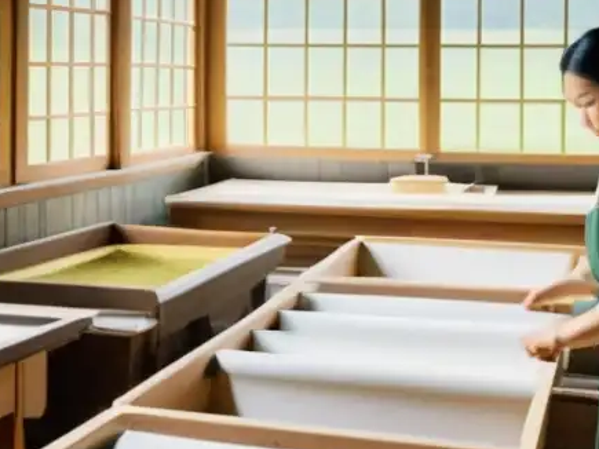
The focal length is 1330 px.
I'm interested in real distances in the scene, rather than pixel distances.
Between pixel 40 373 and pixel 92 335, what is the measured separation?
61cm

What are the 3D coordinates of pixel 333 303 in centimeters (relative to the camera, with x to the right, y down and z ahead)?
(9, 20, 336)

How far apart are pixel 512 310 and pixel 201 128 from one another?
4.36 metres

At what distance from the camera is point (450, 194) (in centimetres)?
658

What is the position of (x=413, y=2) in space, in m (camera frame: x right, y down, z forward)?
(0.61, -1.21, 7.31)

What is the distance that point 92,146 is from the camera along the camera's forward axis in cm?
598

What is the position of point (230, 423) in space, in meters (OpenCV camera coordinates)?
(-0.11, 0.32, 2.15)

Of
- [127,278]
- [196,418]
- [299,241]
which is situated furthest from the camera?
[299,241]

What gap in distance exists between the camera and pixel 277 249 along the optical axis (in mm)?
5242

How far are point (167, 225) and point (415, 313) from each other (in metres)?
3.52

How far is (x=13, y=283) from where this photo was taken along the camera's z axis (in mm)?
4006

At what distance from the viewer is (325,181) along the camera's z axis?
7295 mm

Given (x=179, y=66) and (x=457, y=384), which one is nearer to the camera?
(x=457, y=384)

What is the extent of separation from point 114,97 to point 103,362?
2521 mm

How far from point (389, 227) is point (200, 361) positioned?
3750 mm

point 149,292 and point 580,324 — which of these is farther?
point 149,292

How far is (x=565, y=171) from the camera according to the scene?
712 cm

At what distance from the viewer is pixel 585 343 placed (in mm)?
2588

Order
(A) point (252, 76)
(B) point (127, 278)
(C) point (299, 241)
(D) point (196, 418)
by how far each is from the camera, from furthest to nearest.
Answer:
(A) point (252, 76) → (C) point (299, 241) → (B) point (127, 278) → (D) point (196, 418)

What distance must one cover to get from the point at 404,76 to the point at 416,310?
4.28 metres

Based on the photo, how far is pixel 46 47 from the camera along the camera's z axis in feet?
18.0

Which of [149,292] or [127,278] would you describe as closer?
[149,292]

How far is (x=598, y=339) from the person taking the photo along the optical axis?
8.38 feet
